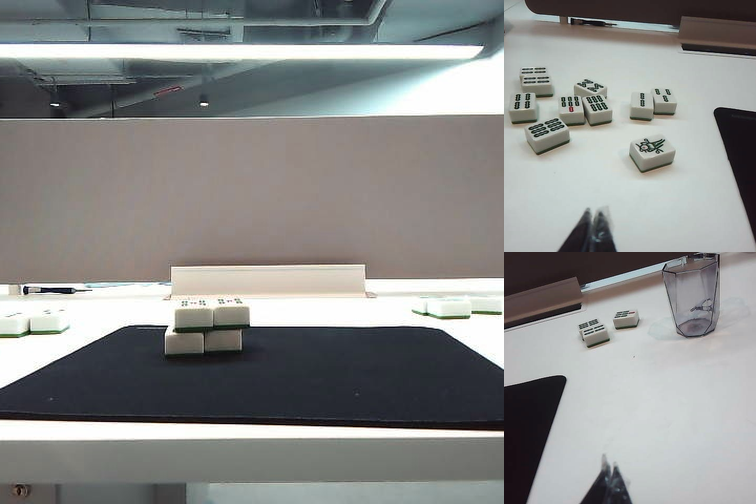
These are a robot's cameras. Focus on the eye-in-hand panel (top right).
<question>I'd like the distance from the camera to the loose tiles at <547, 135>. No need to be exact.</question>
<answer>28 cm</answer>
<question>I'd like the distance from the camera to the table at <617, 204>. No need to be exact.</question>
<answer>23 cm</answer>
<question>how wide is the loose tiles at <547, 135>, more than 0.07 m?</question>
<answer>no</answer>
